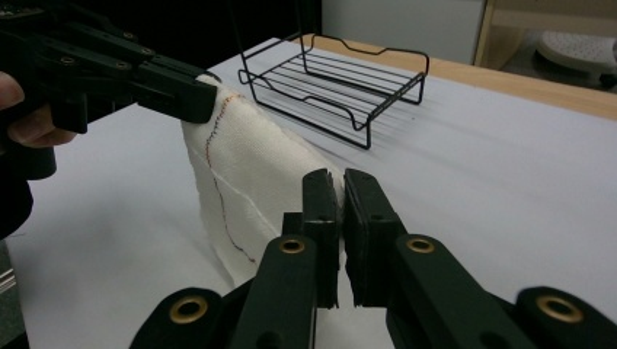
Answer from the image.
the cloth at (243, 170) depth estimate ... 6.6 in.
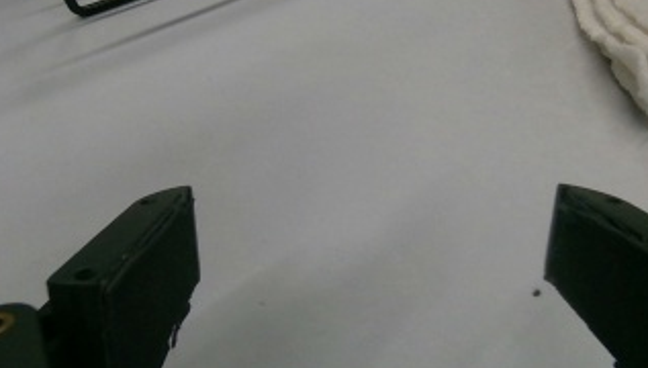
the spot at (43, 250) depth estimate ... 5.3 in.
